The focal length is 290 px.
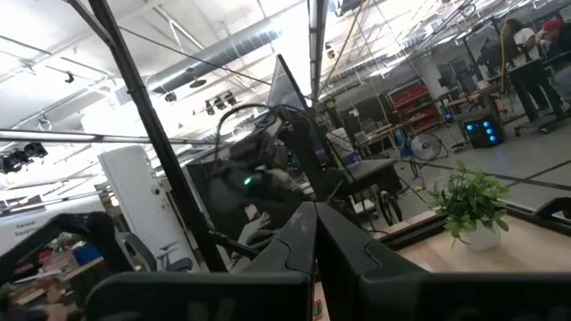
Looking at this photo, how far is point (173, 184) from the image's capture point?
74.7cm

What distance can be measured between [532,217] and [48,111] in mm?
4483

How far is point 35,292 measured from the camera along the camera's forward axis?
2645mm

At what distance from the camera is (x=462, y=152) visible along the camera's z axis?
4333 mm

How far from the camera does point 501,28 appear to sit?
3.735 m

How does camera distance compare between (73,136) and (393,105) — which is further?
(393,105)

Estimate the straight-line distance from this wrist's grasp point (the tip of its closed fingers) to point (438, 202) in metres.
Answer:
0.592

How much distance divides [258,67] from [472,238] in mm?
4355

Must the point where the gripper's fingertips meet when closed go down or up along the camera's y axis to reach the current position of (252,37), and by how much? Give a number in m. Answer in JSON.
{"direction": "up", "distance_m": 1.499}

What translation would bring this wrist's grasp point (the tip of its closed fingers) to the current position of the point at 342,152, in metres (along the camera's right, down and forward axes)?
(0.280, -0.073, 1.412)

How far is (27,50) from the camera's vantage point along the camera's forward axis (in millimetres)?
2568

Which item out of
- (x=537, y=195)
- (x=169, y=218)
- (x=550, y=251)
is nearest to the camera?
(x=550, y=251)

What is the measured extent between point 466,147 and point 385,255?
492.5cm

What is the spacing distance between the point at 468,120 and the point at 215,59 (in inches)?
138.15

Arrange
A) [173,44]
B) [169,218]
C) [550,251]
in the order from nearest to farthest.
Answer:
[550,251] → [173,44] → [169,218]

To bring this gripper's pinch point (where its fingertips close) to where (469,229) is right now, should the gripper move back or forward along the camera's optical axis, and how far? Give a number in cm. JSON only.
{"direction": "forward", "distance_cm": 42.8}

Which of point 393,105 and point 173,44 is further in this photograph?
point 393,105

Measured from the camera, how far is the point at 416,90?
4281mm

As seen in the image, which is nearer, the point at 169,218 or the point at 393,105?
the point at 169,218

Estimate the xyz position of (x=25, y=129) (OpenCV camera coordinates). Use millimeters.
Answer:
(-2881, -362, 3173)

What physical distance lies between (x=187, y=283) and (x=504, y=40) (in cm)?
489.0

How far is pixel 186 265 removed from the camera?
11.228 feet

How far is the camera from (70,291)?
2955mm

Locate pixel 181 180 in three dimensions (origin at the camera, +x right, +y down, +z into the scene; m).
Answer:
(-0.272, 0.047, 0.751)

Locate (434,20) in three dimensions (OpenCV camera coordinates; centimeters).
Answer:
(215.1, -207.8, 419.7)

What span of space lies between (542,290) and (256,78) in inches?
184.27

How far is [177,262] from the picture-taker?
340.5 cm
